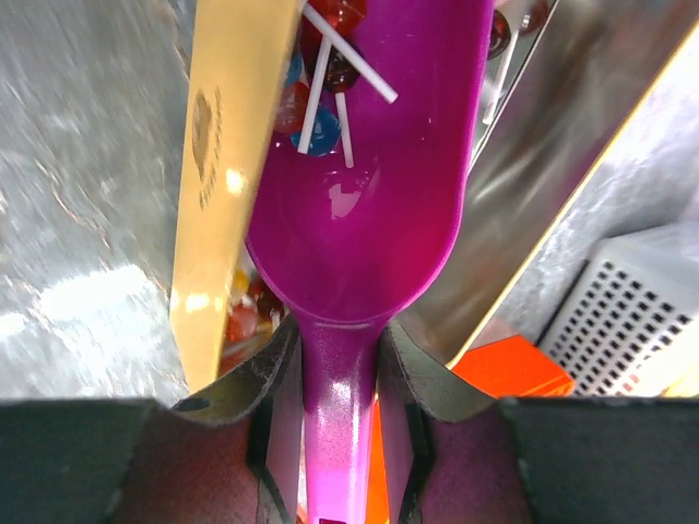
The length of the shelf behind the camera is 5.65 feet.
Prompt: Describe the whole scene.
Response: A dark gripper holds a shiny purple scoop with red, blue and dark lollipops in it. The scoop is over an open container with gold-coloured edges, and more sweets can be seen inside. Around it are a grey marbled surface, a bright orange object and a pale basket with holes.

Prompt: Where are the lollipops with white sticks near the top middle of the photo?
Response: They are in the purple scoop.

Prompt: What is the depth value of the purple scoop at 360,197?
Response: The camera is 0.129 m from the purple scoop at 360,197.

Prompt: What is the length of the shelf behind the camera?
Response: 5.65 feet

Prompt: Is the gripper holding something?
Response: Yes, it is.

